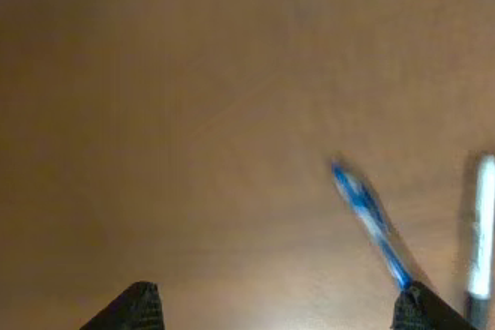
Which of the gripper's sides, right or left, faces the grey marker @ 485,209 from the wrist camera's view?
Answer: right
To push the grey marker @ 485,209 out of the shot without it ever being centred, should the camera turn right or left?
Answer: left
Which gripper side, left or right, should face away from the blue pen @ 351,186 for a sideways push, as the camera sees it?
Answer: left
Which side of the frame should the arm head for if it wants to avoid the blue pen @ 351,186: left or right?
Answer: left
